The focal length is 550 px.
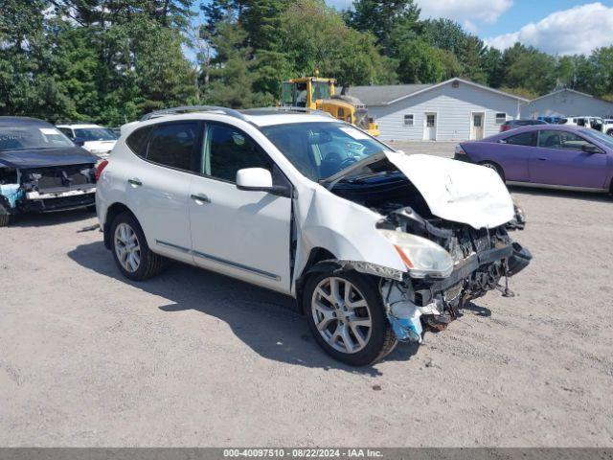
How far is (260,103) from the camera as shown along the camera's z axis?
137ft

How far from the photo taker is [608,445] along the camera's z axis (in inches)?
123

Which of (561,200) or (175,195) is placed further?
(561,200)

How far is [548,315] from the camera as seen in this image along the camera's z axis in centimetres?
493

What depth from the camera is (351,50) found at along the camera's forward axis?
173 ft

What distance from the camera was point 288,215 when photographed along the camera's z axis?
14.3 ft

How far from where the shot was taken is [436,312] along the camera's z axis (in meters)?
3.87

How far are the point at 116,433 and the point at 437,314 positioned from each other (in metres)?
2.25

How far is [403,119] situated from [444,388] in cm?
4163

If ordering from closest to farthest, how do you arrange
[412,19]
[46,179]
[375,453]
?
[375,453] < [46,179] < [412,19]

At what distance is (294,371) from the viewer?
4055mm

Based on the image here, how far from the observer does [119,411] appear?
141 inches

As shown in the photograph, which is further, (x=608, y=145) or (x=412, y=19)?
(x=412, y=19)

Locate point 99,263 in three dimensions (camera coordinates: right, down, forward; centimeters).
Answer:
(-265, 42, 700)

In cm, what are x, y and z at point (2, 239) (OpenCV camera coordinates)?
(-477, 14, 858)

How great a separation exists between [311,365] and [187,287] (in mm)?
2272

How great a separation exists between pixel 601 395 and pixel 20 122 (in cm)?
1076

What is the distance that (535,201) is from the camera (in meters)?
10.7

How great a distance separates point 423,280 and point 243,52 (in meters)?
43.7

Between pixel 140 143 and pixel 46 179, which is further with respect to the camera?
pixel 46 179

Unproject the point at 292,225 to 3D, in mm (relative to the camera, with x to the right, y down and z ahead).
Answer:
(-110, -34, 4336)

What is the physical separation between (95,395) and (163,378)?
473 millimetres

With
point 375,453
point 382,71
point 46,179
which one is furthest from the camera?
point 382,71
